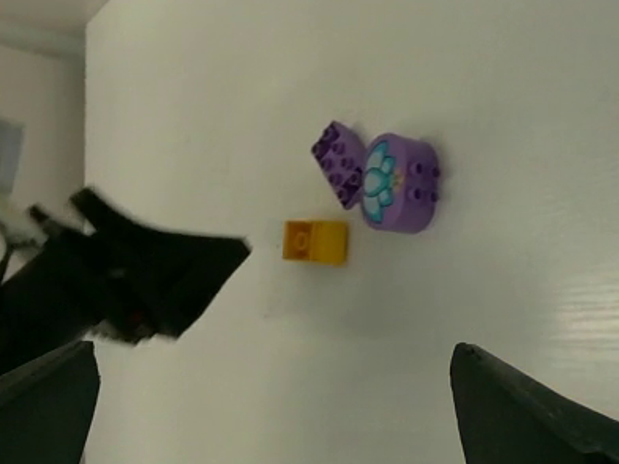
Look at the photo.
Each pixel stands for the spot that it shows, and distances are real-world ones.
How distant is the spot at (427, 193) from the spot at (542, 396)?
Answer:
around 30.1 cm
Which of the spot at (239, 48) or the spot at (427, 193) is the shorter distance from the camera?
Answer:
the spot at (427, 193)
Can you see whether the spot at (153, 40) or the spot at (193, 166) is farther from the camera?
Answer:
the spot at (153, 40)
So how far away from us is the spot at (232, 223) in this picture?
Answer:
around 58.9 cm
